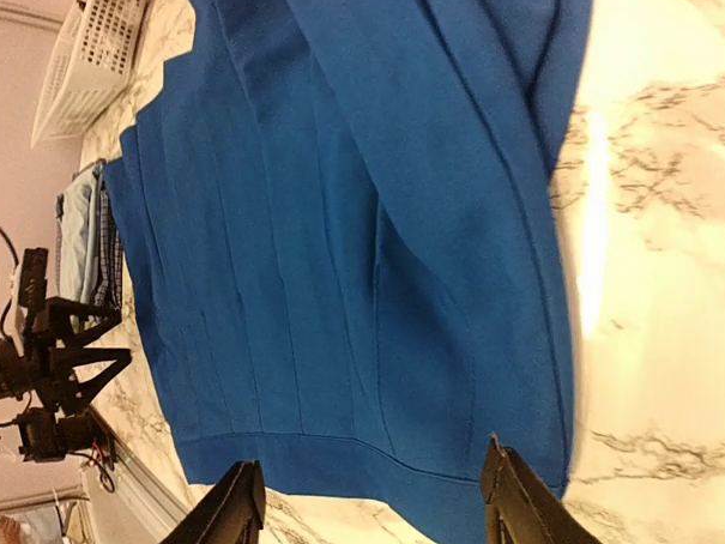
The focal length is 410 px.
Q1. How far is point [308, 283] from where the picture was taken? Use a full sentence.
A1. Relative to the camera, point [308, 283] sits at a depth of 24.5 centimeters.

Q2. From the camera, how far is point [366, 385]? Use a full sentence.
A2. By my estimate, point [366, 385] is 20.6 centimeters from the camera.

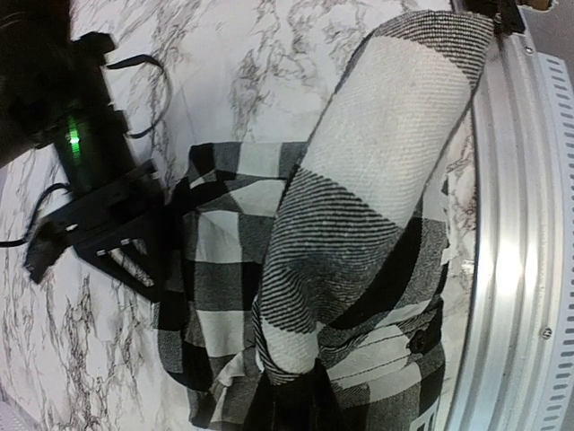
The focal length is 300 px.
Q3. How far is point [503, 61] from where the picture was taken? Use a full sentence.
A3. Relative to the camera, point [503, 61] sits at a depth of 21.9 centimeters.

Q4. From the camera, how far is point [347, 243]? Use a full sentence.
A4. By my estimate, point [347, 243] is 7.4 centimeters from the camera.

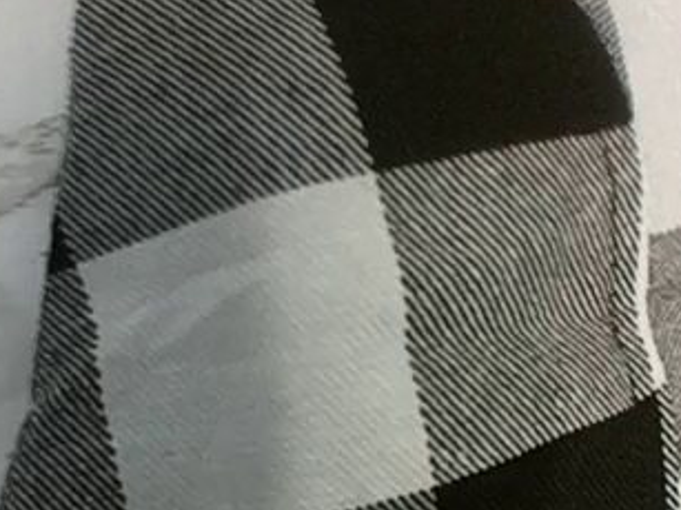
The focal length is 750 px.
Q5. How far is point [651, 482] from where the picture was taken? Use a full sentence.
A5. Relative to the camera, point [651, 482] sits at a depth of 10.7 centimeters.

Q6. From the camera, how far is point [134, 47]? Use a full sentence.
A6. By my estimate, point [134, 47] is 9.8 centimeters from the camera.

